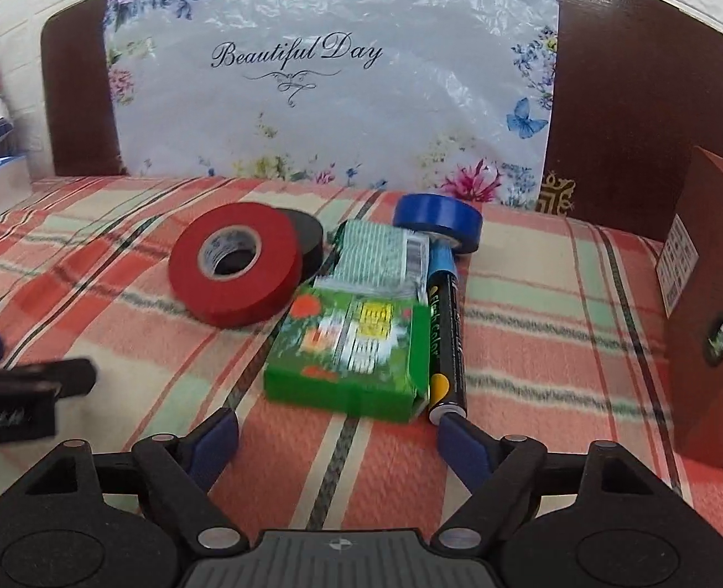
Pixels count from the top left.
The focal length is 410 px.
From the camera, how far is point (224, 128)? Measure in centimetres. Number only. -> 36.6
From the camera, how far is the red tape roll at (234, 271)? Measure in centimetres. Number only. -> 19.7
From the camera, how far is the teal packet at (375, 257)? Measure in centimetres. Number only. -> 20.4
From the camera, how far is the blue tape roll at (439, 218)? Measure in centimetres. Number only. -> 22.7
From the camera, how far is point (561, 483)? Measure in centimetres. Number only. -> 7.7
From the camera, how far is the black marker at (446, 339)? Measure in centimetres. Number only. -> 17.1
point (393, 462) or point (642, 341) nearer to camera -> point (393, 462)
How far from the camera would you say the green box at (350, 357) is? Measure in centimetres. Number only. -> 15.4
